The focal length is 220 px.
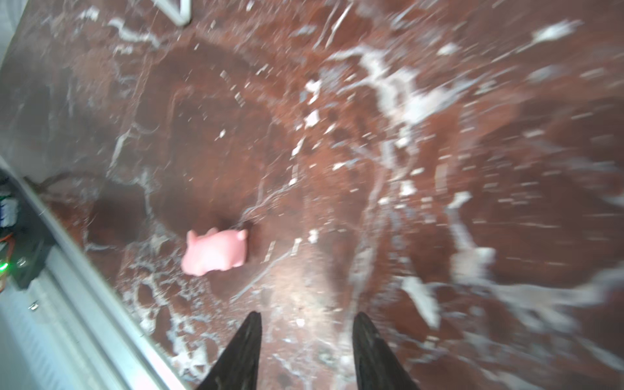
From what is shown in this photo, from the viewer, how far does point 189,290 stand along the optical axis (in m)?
0.186

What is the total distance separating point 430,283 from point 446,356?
3.6cm

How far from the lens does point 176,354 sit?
183 mm

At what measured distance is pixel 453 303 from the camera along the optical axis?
4.83 inches

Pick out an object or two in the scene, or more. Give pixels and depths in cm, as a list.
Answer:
- loose pig [214, 253]: 15.2 cm

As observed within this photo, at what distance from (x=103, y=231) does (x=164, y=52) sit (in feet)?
0.628

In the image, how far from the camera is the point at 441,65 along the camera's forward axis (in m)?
0.140

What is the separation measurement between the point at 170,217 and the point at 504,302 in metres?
0.248

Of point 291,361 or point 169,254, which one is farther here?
point 169,254

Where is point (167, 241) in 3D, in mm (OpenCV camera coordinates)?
(-125, 38, 202)

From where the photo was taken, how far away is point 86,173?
0.258 m

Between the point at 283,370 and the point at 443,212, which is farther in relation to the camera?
the point at 283,370

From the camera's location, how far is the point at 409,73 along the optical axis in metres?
0.146

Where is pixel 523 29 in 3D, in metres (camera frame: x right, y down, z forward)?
(0.127, -0.091, 0.127)

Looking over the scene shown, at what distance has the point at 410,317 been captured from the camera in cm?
12.9

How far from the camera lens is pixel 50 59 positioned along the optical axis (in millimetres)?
324

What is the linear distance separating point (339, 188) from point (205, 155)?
126 millimetres

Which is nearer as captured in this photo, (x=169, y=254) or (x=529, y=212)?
(x=529, y=212)
